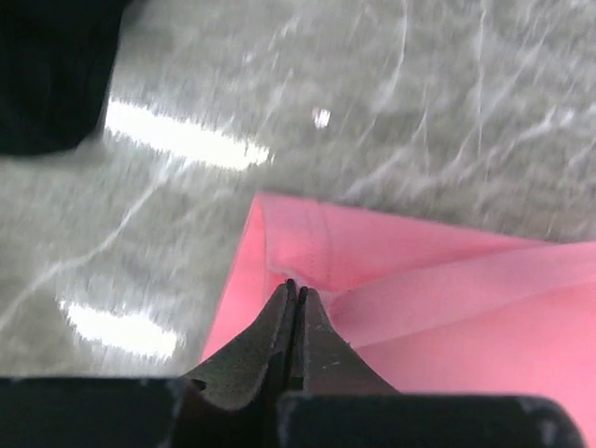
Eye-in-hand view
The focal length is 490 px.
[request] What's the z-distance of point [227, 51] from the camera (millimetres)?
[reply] approximately 189 millimetres
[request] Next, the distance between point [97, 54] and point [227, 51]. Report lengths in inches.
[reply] approximately 1.8 inches
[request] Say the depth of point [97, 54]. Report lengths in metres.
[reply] approximately 0.178 metres
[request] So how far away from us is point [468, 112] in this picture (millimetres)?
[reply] approximately 198 millimetres
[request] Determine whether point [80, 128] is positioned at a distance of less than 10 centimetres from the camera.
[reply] no
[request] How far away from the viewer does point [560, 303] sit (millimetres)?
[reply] approximately 198 millimetres
